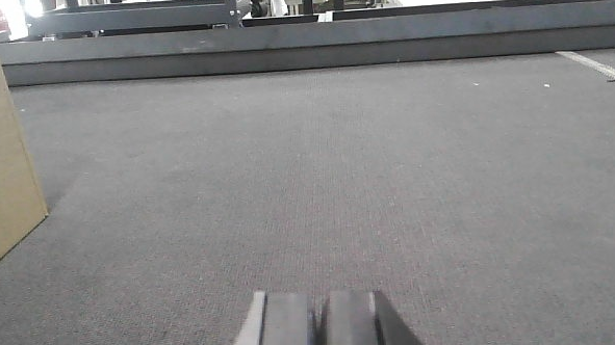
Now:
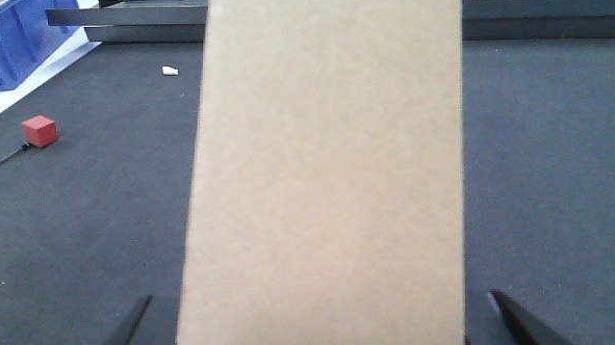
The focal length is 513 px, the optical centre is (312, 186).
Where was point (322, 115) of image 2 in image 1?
out of view
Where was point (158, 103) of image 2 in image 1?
out of view
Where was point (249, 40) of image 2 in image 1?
out of view
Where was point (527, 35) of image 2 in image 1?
[366, 62]
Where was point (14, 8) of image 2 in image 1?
out of view
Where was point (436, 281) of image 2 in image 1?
out of view
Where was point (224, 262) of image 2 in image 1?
out of view
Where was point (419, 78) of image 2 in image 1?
out of view
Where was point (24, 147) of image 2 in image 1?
out of view
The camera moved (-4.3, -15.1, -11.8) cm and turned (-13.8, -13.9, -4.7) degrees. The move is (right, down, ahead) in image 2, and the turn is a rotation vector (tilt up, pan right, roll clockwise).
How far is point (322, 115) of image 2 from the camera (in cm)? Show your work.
In image 1: out of view, so can't triangulate
Depth by eye ≈ 9.3 cm
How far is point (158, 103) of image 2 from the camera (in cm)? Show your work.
In image 1: out of view, so can't triangulate
Depth by eye ≈ 93.6 cm
